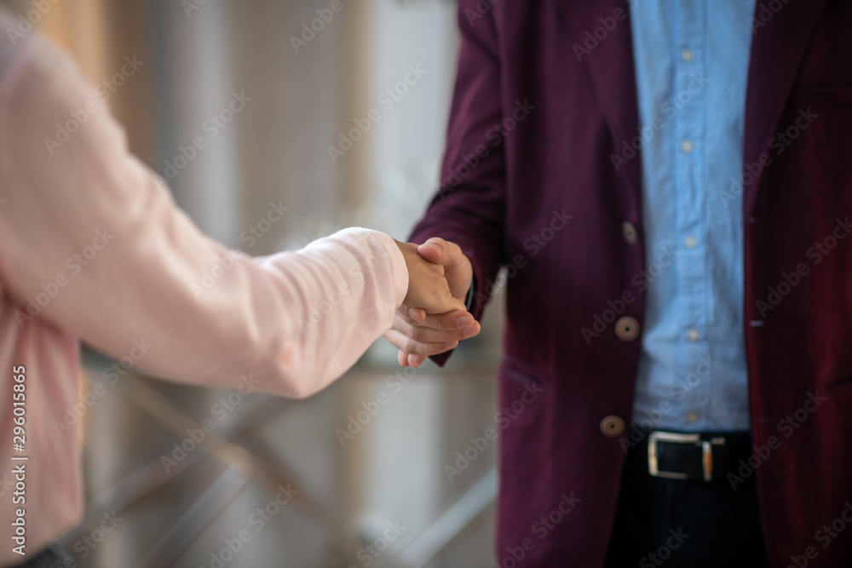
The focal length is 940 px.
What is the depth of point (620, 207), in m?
0.789
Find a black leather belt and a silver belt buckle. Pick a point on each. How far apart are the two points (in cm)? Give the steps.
Black leather belt: pixel (696, 454), depth ≈ 76.7 cm
Silver belt buckle: pixel (681, 440), depth ≈ 77.2 cm
Offset in the image plane ≈ 1.5 cm
Depth offset = 77.2 − 76.7 = 0.5 cm
Straight-line distance = √(offset in the image plane² + depth offset²) = √(1.5² + 0.5²) = 1.6 cm
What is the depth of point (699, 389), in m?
0.773
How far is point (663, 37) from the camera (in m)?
0.786
